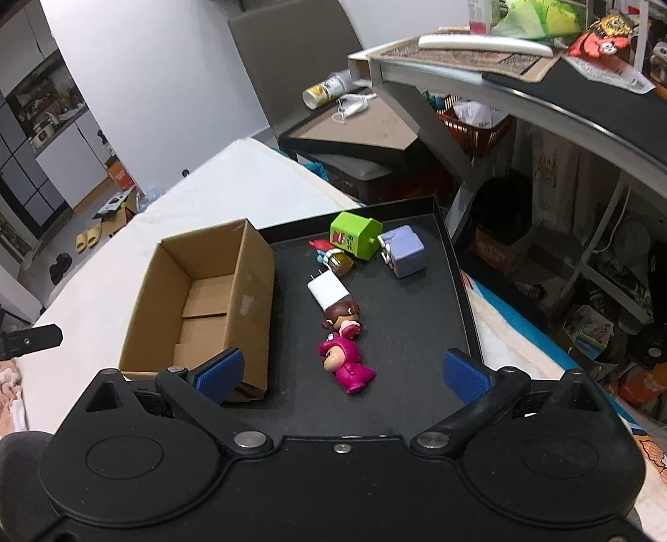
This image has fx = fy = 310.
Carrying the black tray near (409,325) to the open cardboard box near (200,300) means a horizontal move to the left in the frame.
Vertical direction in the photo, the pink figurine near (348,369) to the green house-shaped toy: up.
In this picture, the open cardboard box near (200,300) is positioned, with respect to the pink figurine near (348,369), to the left.
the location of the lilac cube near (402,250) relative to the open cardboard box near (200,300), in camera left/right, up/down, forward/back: 269mm right, 63mm up and 69mm back
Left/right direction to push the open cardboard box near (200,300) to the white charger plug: right.
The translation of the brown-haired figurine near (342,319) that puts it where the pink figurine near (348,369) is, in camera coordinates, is 6mm right, 44mm down and 39mm back.
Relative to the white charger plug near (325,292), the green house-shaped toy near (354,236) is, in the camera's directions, 34mm right, 66mm up and 4mm forward.
